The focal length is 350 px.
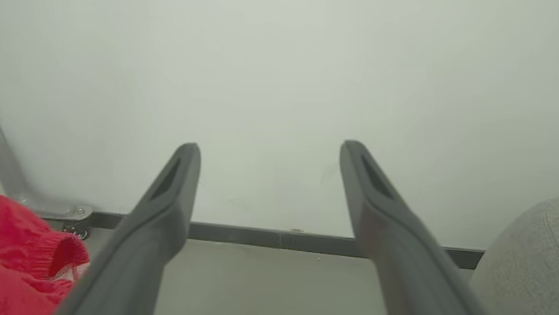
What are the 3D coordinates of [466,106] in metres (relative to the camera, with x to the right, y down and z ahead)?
(0.283, -0.077, 0.562)

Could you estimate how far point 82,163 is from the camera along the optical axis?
0.783m

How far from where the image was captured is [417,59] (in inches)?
21.42

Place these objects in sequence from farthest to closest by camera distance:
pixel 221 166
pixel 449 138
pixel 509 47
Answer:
1. pixel 221 166
2. pixel 449 138
3. pixel 509 47

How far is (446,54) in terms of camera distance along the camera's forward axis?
534 mm

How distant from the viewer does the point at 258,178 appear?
2.307 feet

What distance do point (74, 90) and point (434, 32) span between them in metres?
0.657

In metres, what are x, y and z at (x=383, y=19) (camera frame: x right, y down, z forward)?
(0.148, -0.197, 0.528)

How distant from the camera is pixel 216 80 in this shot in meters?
0.623

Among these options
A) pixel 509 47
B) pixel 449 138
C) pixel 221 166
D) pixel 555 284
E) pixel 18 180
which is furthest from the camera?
pixel 18 180

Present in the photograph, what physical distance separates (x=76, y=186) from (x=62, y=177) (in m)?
0.040

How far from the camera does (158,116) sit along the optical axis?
0.682 m

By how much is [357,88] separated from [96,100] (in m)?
0.506

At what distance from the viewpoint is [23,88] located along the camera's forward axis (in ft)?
2.353

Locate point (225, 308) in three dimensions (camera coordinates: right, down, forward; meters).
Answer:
(-0.103, 0.289, 0.662)

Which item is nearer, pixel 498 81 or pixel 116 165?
pixel 498 81

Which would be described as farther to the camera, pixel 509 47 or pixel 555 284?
pixel 509 47

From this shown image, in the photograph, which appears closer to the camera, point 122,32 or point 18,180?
point 122,32

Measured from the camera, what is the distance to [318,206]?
707 mm

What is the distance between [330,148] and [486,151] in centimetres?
24.4

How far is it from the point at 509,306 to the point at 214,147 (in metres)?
0.517

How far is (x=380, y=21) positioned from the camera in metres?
0.529

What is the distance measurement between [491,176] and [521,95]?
0.456 ft
